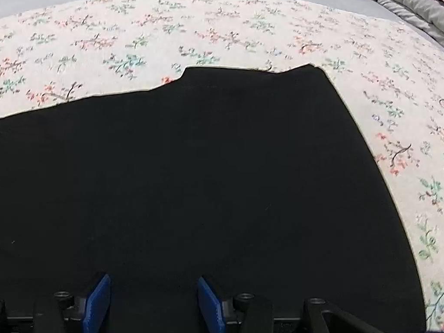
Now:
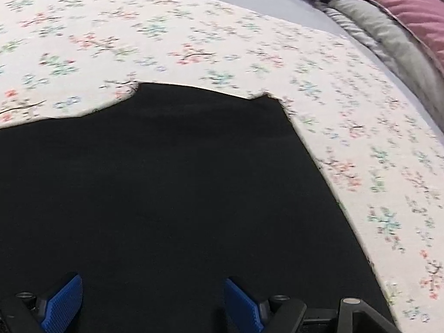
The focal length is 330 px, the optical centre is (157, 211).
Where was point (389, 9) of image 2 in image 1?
out of view
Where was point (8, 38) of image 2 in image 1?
[130, 35]
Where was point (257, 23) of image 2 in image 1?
[333, 16]
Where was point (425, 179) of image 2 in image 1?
out of view
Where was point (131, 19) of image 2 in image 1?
[235, 17]
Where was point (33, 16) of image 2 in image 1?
[142, 17]
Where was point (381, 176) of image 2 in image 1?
out of view
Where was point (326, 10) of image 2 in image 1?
out of view
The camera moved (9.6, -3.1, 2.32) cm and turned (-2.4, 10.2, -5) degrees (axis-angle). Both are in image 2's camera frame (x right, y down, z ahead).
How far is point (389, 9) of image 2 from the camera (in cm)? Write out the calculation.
Match in image 1: out of view, so can't triangulate
Depth ≈ 50.9 cm
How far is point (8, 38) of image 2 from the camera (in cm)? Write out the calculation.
Match in image 1: (130, 35)
Lens distortion: too large to triangulate
Depth ≈ 31.0 cm
